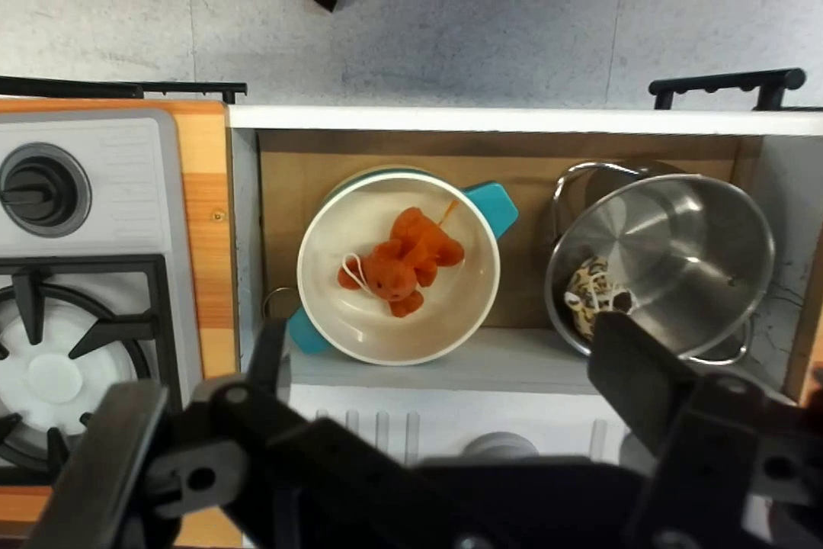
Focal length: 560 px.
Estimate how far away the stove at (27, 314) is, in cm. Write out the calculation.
True size: about 21.6 cm
Endpoints: (22, 114), (33, 483)
Apparent size = sqrt((33 - 22)^2 + (483 - 114)^2) = 369 px
Distance from the camera = focal length * true size / apparent size = 560 * 21.6 / 369 = 32.8 cm
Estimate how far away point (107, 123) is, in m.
0.297
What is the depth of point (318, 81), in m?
0.843
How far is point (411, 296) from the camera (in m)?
0.372
